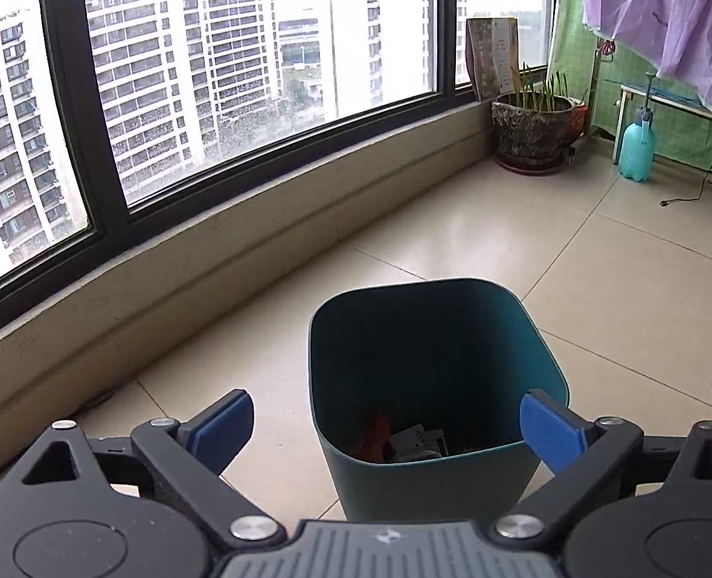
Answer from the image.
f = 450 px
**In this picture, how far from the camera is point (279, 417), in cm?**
About 70.4 centimetres.

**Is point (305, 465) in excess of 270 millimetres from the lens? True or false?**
True.

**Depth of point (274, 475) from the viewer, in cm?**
About 61.3 centimetres.

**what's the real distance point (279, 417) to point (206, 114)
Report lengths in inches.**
About 24.0 inches.

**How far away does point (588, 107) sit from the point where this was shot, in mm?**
About 1706 millimetres.

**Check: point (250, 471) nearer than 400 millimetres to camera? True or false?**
False.

